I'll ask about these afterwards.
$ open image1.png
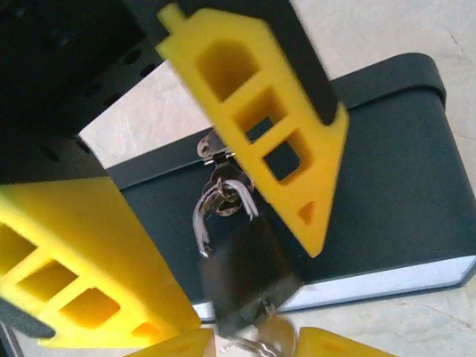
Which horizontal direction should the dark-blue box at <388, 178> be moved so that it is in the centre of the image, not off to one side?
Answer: Left
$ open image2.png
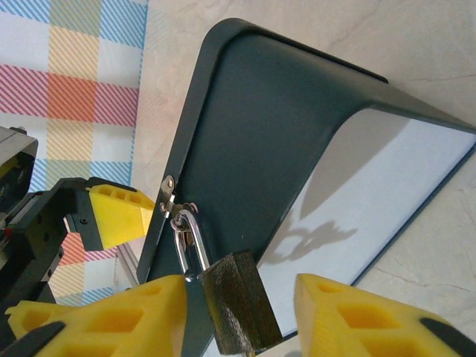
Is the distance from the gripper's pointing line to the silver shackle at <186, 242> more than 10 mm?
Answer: Yes
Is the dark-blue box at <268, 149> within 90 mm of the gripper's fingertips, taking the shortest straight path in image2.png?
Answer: Yes
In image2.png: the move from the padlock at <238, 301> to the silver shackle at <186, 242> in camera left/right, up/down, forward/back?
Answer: Left: 23 mm, up: 9 mm, forward: 46 mm
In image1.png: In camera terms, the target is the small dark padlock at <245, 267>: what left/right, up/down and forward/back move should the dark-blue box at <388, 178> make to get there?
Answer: Left: 48 mm, down: 29 mm, back: 8 mm
